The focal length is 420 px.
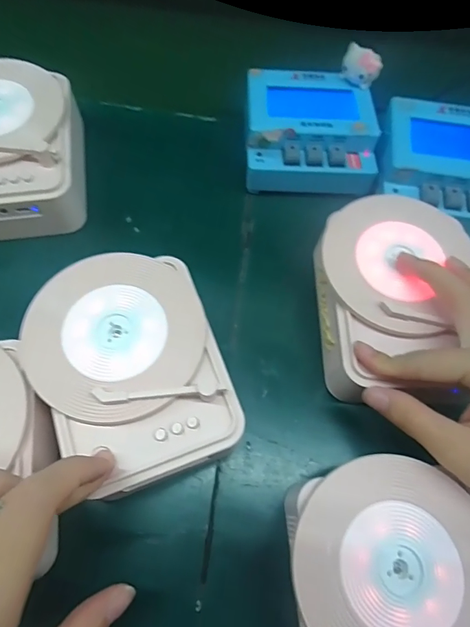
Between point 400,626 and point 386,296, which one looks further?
point 386,296

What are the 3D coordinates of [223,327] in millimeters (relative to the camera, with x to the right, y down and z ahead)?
(-8, 10, 299)

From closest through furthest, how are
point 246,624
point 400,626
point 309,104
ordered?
point 400,626 → point 246,624 → point 309,104

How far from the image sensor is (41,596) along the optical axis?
225mm

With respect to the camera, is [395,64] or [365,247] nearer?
[365,247]

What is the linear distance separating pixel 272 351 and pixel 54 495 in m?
0.17

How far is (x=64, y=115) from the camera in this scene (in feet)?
1.02

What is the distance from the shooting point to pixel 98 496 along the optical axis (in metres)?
0.21

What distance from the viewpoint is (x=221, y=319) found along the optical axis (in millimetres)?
301

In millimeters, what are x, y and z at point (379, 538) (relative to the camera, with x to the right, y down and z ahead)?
(70, 109, 204)

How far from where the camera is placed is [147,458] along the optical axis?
220 millimetres

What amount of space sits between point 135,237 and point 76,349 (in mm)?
121

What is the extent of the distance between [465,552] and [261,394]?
13.6cm

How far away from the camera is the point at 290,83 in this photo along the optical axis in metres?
0.35

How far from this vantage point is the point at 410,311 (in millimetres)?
252

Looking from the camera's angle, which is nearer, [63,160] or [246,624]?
[246,624]

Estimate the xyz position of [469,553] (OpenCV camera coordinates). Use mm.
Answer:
(114, 117, 204)

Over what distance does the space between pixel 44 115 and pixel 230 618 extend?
13.61 inches

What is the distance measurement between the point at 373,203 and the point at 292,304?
9.0cm

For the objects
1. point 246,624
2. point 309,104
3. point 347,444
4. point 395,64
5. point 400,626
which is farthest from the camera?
point 395,64

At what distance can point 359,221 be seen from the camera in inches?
11.07

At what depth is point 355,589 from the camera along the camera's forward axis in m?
0.20

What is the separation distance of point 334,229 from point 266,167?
8.6 centimetres
